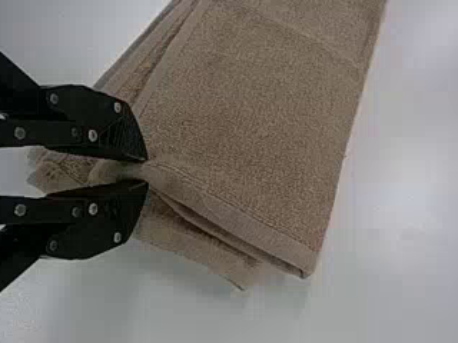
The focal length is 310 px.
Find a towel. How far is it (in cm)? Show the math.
Pixel: (238, 77)
Endpoints: (98, 88), (344, 152)
Span in the image = sqrt((344 - 98)^2 + (152 - 88)^2) = 254 px
Real span: about 19.3 cm
Depth = focal length * real span / span in the image = 310 * 19.3 / 254 = 23.6 cm
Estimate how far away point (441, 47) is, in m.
0.375
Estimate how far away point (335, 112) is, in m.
0.263
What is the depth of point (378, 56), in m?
0.334
